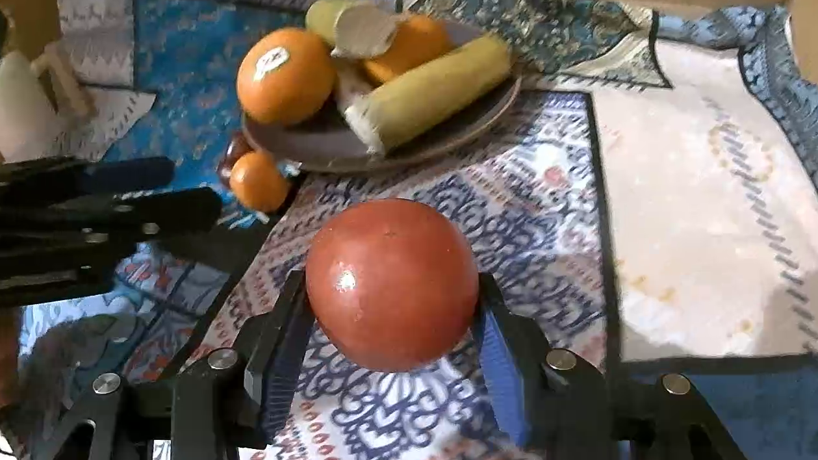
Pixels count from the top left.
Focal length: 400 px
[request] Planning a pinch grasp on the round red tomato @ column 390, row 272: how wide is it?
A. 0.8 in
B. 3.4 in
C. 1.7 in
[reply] C
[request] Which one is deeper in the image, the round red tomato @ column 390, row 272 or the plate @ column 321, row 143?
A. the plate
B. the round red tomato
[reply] A
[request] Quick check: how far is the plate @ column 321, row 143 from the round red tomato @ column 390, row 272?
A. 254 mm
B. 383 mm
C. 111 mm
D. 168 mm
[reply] D
